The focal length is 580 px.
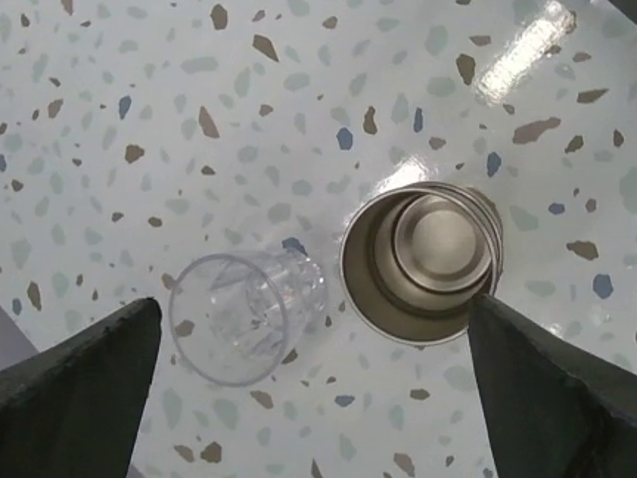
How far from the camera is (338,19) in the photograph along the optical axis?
39.3 centimetres

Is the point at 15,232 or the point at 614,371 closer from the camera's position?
the point at 614,371

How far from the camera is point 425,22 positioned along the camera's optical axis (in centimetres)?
37.2

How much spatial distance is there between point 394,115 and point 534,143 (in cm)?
9.4

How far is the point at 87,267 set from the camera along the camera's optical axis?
50.5cm

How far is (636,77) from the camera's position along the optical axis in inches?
13.06

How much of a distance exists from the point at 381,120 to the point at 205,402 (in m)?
0.268

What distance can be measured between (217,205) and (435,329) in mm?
222

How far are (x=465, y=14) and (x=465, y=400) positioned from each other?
261 millimetres

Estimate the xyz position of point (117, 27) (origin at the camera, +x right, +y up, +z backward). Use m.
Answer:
(-0.162, 0.170, -0.460)

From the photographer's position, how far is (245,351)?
39.2 cm

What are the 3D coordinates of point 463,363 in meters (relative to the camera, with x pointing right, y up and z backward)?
(0.101, -0.086, -0.397)

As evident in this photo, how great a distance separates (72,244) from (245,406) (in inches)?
8.07

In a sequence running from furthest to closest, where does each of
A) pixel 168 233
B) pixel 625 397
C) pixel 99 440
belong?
pixel 168 233 > pixel 99 440 > pixel 625 397

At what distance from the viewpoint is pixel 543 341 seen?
0.351ft

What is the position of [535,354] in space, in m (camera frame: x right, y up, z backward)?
(0.038, -0.020, -0.099)

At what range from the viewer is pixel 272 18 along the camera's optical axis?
16.17 inches

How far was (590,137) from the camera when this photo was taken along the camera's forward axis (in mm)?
346

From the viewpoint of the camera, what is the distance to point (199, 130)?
44.6cm

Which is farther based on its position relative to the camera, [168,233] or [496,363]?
[168,233]

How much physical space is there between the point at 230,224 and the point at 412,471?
0.744 feet

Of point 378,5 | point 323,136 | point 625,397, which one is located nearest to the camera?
point 625,397
